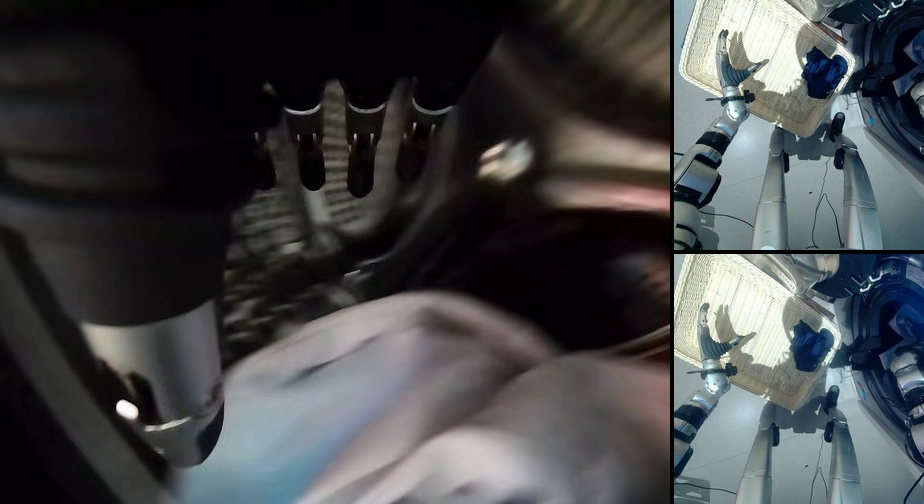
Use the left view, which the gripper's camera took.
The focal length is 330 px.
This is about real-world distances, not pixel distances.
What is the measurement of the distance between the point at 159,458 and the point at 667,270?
0.30m

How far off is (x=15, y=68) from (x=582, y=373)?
191 mm

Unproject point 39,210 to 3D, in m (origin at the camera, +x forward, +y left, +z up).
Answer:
(0.049, 0.041, 0.008)

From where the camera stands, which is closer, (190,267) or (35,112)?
(35,112)

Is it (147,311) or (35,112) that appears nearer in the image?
(35,112)

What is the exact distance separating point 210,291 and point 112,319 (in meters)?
0.02

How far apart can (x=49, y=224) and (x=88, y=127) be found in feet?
0.06

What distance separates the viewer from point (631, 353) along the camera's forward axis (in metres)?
0.21

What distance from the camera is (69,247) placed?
0.05m

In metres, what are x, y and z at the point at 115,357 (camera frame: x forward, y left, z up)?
(0.068, 0.041, -0.018)

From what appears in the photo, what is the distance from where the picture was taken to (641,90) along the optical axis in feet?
0.57

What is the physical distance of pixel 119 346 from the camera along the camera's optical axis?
0.216 feet

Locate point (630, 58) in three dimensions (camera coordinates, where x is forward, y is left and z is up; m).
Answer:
(0.165, -0.159, 0.107)

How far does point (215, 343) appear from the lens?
0.263 ft

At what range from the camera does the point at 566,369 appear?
0.14 meters

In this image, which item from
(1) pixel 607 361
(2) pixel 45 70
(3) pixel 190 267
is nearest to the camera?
(2) pixel 45 70

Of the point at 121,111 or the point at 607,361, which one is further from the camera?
the point at 607,361

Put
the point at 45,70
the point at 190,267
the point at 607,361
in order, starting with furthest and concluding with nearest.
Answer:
1. the point at 607,361
2. the point at 190,267
3. the point at 45,70

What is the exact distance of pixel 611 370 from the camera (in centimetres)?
14.4

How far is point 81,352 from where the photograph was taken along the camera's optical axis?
5.35 inches

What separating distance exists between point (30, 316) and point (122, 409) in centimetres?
8.3

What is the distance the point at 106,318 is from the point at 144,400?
2.4cm

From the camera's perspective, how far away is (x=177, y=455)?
0.286 ft
